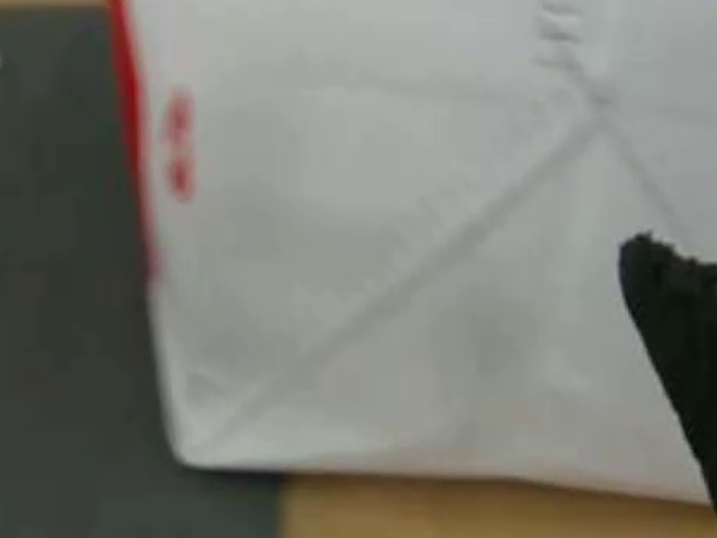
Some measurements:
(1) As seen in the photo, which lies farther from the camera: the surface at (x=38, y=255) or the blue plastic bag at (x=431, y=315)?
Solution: Not visible.
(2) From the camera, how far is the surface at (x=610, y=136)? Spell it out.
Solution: Nineteen centimetres.
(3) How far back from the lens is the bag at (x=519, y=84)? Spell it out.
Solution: Eighteen centimetres.
